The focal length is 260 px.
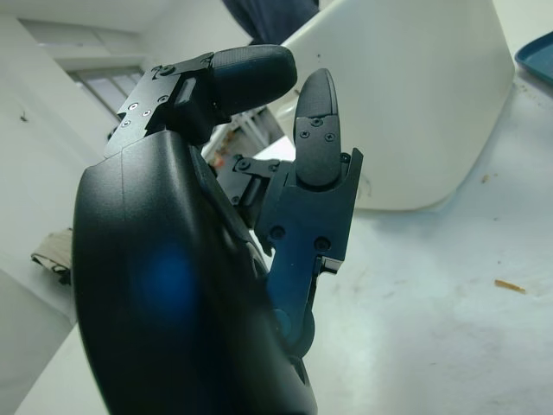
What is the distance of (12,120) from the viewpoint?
7.536 ft

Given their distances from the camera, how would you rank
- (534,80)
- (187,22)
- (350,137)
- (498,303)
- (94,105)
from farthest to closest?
1. (187,22)
2. (94,105)
3. (534,80)
4. (350,137)
5. (498,303)

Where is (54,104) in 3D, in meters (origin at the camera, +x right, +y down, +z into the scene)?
(-2.246, -1.008, 2.650)

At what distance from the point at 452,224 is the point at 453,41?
0.431 ft

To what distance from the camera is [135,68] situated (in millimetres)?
4191

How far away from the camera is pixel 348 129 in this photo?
0.185 m

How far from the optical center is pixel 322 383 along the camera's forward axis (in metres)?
0.165

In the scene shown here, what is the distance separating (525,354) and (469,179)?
138 mm

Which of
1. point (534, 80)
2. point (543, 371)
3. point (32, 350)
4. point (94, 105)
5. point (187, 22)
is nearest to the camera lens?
point (543, 371)

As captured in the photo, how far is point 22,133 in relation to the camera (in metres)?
2.334

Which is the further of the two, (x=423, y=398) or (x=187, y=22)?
(x=187, y=22)

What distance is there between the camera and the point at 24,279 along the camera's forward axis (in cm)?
199.4

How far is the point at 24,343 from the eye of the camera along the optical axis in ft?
6.114

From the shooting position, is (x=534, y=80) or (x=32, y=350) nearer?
(x=534, y=80)

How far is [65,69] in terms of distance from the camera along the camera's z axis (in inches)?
125.10

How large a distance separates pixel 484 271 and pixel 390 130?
105mm

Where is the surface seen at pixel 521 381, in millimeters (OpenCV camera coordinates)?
(115, 82, 111)

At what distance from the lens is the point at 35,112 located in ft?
8.227

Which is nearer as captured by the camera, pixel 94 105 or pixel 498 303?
pixel 498 303

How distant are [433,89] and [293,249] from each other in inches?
6.47

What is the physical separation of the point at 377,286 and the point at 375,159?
0.310 ft

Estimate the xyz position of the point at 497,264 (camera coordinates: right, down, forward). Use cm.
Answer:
(13.9, 3.9, 15.4)

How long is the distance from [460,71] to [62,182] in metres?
3.154
